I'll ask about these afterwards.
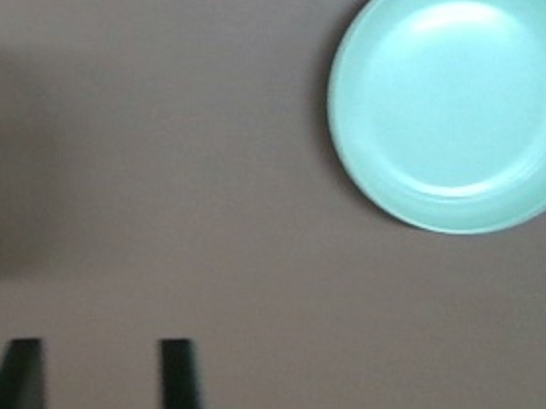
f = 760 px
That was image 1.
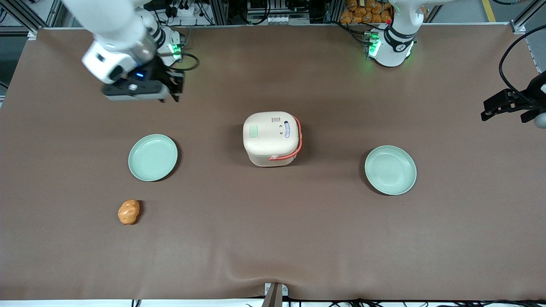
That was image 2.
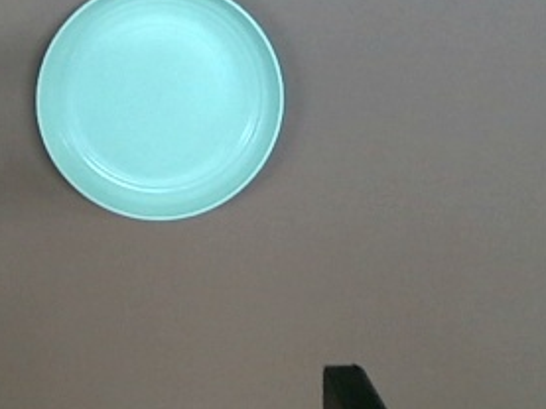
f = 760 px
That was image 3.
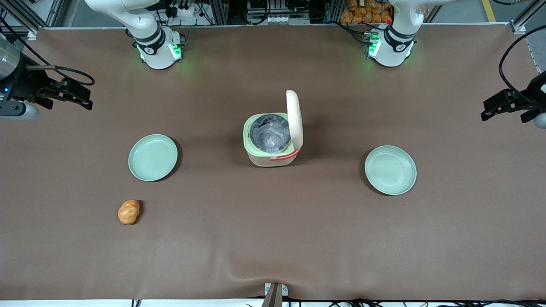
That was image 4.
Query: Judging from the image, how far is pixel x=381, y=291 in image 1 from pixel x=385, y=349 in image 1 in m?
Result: 0.046
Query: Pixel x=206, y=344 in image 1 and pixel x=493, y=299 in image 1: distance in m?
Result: 0.222
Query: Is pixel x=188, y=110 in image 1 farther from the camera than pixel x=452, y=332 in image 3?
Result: No
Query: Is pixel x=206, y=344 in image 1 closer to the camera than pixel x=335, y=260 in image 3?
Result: Yes
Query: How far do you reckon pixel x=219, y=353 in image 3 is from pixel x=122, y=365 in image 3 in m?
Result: 0.087
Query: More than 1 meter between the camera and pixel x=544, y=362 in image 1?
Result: No
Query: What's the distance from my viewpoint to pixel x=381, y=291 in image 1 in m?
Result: 0.610
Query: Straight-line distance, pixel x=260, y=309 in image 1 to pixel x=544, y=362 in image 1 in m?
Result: 0.225
